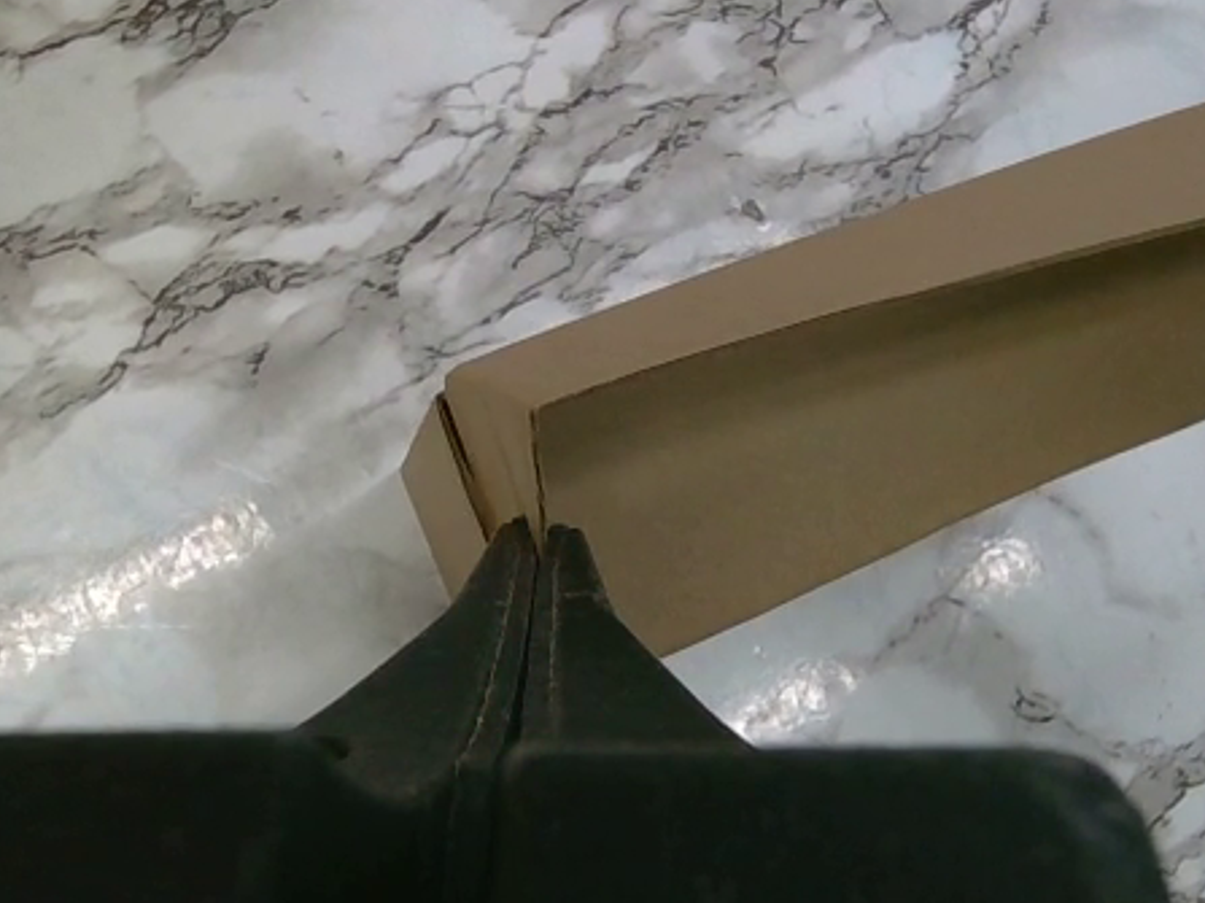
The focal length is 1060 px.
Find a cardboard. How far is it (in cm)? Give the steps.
Position in the image: (793, 411)
Edges: (888, 212), (995, 503)
Apparent size = sqrt((995 - 888)^2 + (503 - 212)^2) = 310 px
True size: about 5.7 cm
Depth = focal length * true size / apparent size = 1060 * 5.7 / 310 = 19.5 cm
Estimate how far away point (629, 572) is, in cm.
17.3
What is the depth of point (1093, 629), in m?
0.28
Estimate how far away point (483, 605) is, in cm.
11.2
